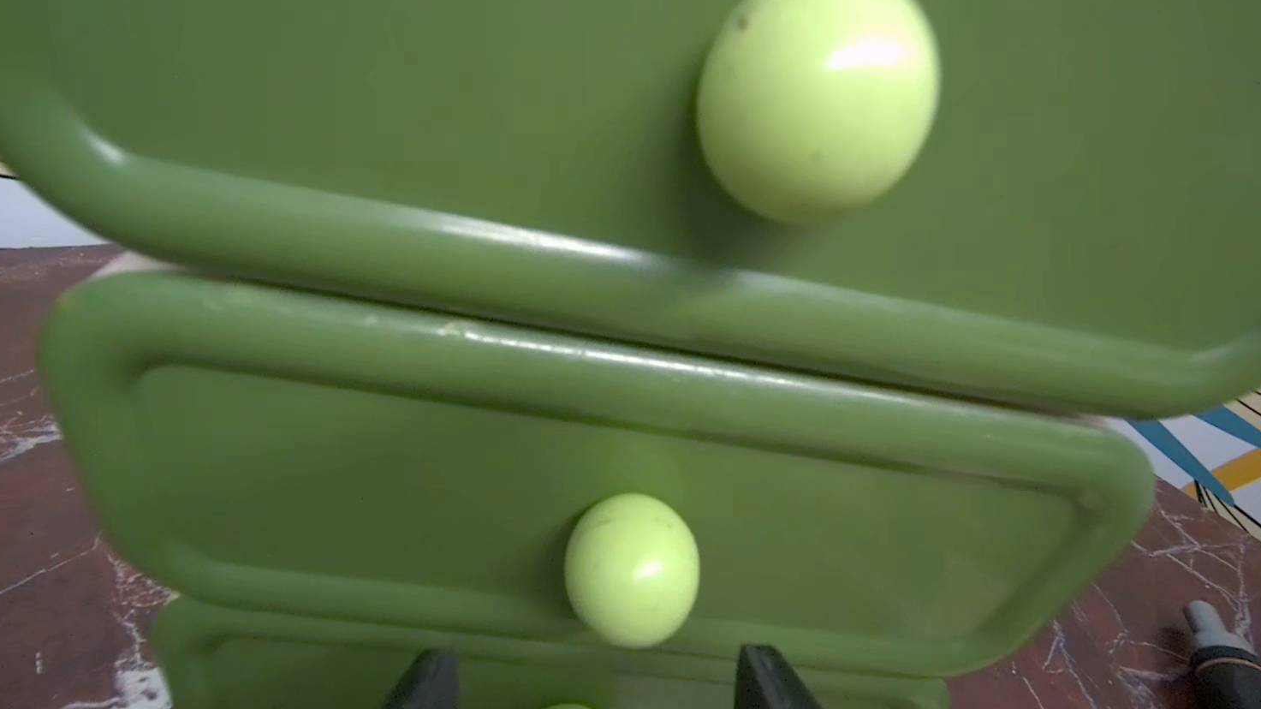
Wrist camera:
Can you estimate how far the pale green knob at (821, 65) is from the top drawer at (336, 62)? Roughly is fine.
2 in.

